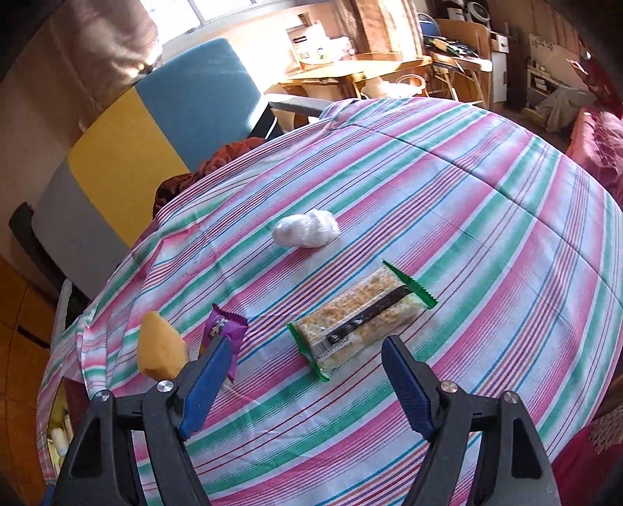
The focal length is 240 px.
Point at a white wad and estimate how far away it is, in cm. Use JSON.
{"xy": [306, 230], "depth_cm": 22.7}
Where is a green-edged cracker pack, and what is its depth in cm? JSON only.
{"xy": [362, 315], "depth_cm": 17.2}
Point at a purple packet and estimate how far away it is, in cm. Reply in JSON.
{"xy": [235, 329], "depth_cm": 19.5}
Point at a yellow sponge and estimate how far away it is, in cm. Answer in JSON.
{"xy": [160, 346], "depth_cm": 18.3}
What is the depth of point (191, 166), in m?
0.720
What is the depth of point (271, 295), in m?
0.239
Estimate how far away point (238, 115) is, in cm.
69.1
